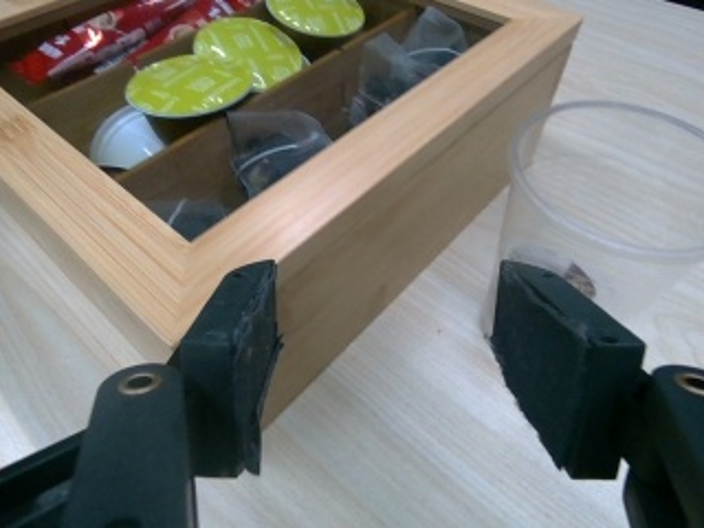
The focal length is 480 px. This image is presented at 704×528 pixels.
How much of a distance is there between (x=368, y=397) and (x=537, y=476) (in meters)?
0.07

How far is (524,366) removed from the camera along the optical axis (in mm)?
87

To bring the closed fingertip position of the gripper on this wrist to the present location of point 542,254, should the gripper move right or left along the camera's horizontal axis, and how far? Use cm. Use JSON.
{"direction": "right", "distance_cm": 5.5}

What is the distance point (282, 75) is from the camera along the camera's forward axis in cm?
23.2

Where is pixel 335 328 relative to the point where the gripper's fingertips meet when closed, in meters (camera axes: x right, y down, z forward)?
(-0.014, 0.019, 0.077)

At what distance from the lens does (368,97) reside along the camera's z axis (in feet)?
0.72

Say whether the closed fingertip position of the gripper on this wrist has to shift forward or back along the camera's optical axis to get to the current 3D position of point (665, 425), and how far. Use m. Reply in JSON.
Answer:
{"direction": "back", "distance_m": 0.052}

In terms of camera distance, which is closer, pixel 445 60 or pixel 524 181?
pixel 524 181

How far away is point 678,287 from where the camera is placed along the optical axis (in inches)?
9.11

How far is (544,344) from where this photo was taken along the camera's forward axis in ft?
0.26

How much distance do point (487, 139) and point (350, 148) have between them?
7.8cm

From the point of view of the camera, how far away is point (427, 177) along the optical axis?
0.18 m

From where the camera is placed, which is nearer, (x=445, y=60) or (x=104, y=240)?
(x=104, y=240)

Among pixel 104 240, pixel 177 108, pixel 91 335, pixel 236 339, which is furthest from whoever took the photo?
pixel 91 335

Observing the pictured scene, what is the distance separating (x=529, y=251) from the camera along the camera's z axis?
0.532 ft

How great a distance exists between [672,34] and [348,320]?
1.272 ft

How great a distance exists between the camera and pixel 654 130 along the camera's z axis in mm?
166

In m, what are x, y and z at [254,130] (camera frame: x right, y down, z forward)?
(-0.040, -0.055, 0.197)

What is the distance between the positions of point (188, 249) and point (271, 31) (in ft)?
0.53

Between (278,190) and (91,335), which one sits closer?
(278,190)

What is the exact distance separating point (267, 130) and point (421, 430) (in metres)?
0.14

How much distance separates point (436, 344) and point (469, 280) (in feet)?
0.13

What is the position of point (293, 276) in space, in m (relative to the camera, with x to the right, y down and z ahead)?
(-0.017, 0.004, 0.141)

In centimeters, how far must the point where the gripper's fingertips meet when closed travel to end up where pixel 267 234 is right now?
4.2

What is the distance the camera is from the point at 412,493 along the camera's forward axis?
0.572 feet

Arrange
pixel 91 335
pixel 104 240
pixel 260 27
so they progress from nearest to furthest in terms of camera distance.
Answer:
1. pixel 104 240
2. pixel 91 335
3. pixel 260 27

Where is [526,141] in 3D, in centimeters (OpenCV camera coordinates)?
(5.8, -4.1, 16.0)
